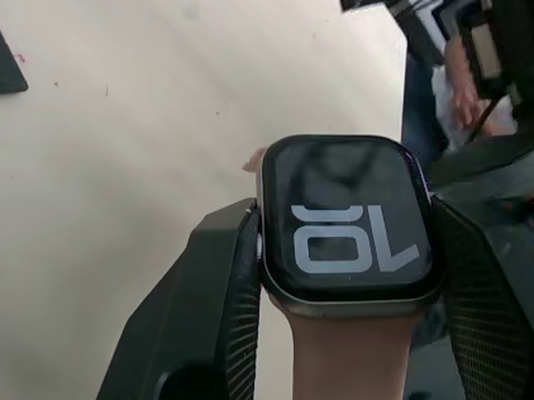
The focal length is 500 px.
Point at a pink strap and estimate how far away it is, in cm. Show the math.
Pixel: (342, 377)
Opposite edges: (292, 389), (403, 389)
Size in pixels = 403 - 292 = 111 px
True size ≈ 2.0 cm
Depth = focal length * true size / size in pixels = 500 * 2.0 / 111 = 9.0 cm
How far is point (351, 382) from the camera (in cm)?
9.1
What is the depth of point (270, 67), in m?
0.313
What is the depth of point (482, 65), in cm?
16.6
